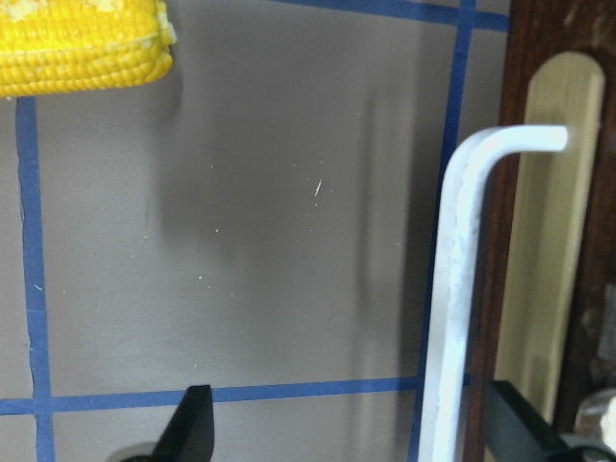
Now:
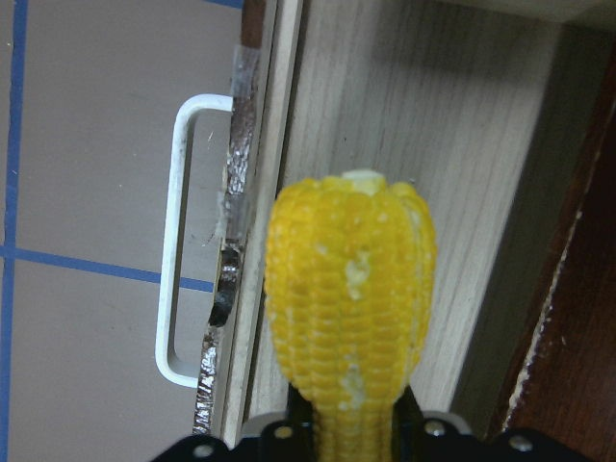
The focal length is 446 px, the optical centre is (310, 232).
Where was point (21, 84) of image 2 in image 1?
[37, 157]
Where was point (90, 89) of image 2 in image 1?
[144, 149]
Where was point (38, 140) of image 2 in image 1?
[71, 235]
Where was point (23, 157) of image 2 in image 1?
[51, 264]
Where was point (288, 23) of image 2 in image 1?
out of view
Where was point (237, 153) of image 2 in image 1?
out of view
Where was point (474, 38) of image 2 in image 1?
out of view
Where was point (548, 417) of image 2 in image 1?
out of view
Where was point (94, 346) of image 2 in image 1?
out of view
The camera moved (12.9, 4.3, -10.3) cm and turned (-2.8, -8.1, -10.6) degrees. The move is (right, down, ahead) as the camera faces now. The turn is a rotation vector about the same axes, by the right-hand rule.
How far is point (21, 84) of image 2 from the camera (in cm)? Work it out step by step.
In image 1: (37, 157)
Lens distortion: small
Corrected for the turn = (37, 157) rotated by (2.8, 8.1, 10.6) degrees = (133, 100)
Shift in x = 133 − 21 = 112 px
Pixels from centre = 133 − 310 = -177 px
Depth = (focal length × move right − pixels from centre × move ahead) / shift = (446 × 12.9 − (-177) × (-10.3)) / 112 = (5753.4 − 1823.1) / 112 = 3930.3 / 112 = 35.1 cm
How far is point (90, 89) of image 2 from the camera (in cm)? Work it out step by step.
In image 1: (144, 149)
Lens distortion: small
Corrected for the turn = (144, 149) rotated by (2.8, 8.1, 10.6) degrees = (230, 107)
Shift in x = 230 − 90 = 140 px
Pixels from centre = 230 − 310 = -80 px
Depth = (focal length × move right − pixels from centre × move ahead) / shift = (446 × 12.9 − (-80) × (-10.3)) / 140 = (5753.4 − 824) / 140 = 4929.4 / 140 = 35.2 cm
